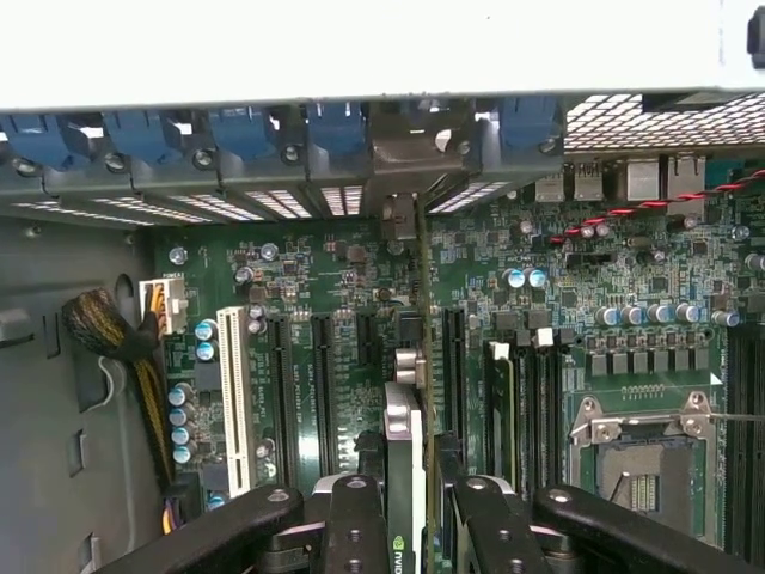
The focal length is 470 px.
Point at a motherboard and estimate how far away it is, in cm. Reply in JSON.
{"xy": [580, 355], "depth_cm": 23.3}
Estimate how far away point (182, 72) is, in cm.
6.9
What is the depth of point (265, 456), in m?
0.22
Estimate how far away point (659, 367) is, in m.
0.23
